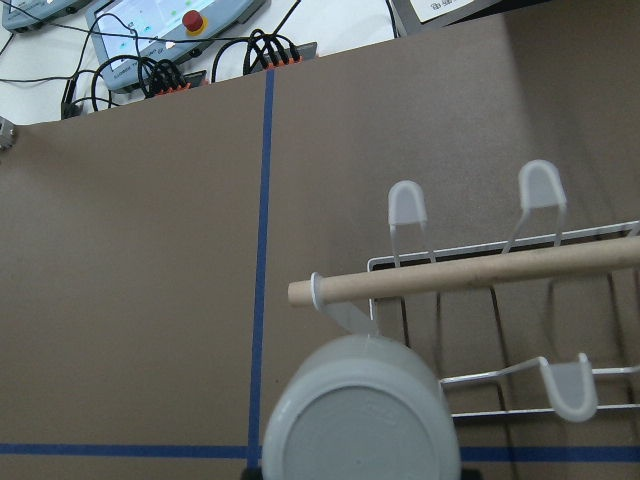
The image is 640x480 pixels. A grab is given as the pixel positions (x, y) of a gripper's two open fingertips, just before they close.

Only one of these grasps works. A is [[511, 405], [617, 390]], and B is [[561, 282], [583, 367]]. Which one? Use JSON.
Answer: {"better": "A", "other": "finger_hits_object"}

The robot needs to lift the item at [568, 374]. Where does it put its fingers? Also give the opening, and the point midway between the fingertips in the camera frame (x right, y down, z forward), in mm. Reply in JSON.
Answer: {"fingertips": [[515, 393], [608, 386]], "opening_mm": 41, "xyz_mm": [115, 72, 220]}

